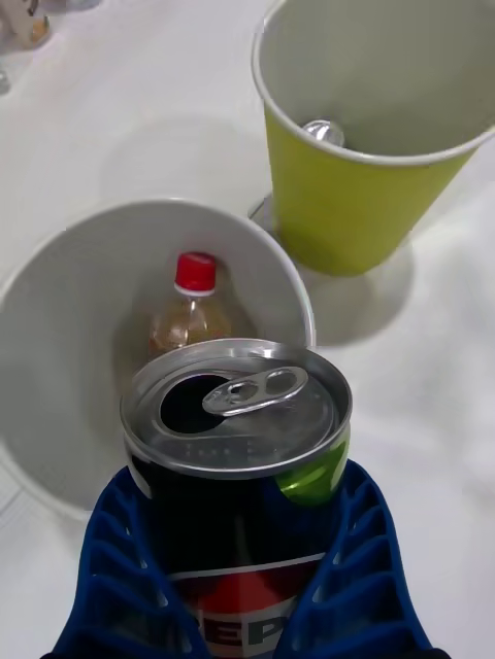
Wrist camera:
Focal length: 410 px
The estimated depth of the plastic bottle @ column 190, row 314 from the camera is 326mm.
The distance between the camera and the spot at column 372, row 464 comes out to 420mm.
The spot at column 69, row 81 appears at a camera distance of 609mm.
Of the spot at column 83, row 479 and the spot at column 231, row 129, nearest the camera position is the spot at column 83, row 479.
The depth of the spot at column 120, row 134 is 574mm.
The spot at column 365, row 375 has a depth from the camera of 449mm.
